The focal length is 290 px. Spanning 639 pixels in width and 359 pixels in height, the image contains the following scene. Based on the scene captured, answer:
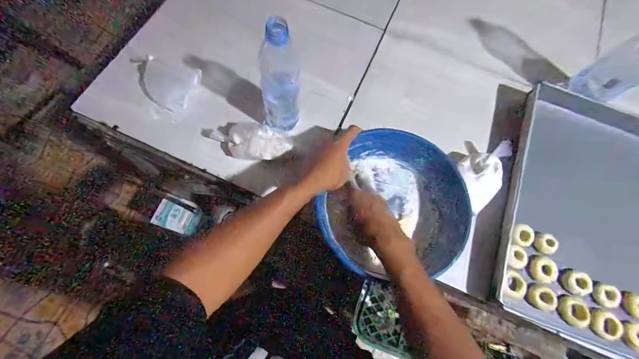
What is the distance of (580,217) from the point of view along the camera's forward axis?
2.544ft

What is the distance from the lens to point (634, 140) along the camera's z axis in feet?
2.235

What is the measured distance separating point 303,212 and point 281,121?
206 millimetres

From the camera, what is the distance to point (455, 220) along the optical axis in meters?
0.507

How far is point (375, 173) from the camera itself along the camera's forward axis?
1.883 ft

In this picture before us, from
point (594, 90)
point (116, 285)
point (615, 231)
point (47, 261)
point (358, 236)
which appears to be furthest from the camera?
point (615, 231)

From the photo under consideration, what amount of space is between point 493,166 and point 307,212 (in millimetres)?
363

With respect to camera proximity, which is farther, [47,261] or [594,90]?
[594,90]

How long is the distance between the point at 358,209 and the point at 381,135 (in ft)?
0.508

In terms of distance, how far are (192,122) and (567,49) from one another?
855 millimetres

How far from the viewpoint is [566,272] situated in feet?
1.795

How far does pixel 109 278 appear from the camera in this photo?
0.790 ft

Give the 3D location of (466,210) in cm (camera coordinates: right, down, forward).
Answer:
(25.1, 5.2, 49.4)

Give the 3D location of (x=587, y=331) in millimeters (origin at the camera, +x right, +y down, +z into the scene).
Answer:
(469, 266, 508)

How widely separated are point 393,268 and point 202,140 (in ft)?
1.505

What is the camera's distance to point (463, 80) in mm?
768

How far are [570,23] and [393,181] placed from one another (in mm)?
547

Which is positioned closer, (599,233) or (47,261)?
(47,261)

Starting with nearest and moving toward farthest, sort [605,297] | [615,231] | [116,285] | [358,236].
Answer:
1. [116,285]
2. [358,236]
3. [605,297]
4. [615,231]

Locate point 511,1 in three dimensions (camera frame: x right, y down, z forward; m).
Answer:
(0.468, -0.434, 0.706)

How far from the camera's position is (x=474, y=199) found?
53.7 cm

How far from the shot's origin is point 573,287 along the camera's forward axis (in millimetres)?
528
